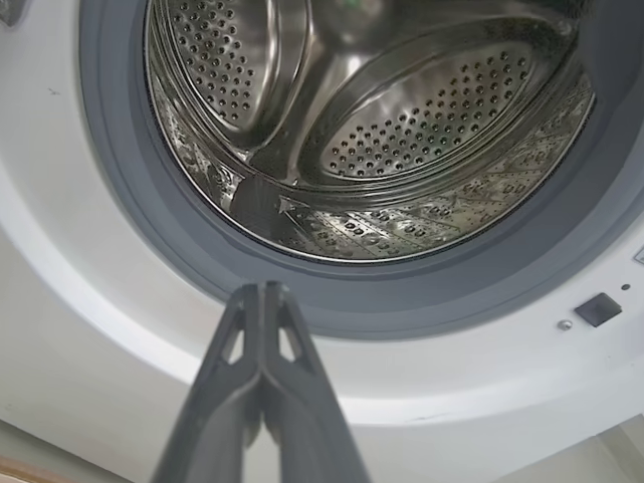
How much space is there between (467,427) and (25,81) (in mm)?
400

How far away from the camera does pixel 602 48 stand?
0.313 meters

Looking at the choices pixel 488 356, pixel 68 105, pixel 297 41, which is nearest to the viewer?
pixel 68 105

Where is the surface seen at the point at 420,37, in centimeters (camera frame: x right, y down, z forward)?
(11.7, -24.6, 62.8)

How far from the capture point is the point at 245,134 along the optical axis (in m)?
0.707

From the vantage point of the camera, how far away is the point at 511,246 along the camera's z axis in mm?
363

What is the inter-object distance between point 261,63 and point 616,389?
529 mm

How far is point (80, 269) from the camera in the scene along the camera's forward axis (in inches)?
14.18

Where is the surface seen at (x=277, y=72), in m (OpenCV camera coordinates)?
(-0.059, -0.218, 0.654)

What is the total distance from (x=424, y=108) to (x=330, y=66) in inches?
5.43

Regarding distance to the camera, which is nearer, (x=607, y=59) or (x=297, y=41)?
(x=607, y=59)

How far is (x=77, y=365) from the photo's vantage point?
1.297ft

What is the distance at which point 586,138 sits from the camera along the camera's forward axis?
33.9 centimetres

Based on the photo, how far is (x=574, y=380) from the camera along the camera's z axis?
1.213ft

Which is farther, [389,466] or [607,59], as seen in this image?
[389,466]

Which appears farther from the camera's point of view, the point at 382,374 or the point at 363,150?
the point at 363,150

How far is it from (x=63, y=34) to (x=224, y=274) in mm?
181

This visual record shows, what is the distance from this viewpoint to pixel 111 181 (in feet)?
1.034

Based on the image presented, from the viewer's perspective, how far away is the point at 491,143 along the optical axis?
0.705 m

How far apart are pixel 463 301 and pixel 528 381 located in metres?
0.091

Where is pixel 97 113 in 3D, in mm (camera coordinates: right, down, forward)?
(-136, -77, 293)

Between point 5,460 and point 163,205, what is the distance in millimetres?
226

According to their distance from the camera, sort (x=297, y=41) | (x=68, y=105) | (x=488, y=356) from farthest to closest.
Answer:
(x=297, y=41)
(x=488, y=356)
(x=68, y=105)
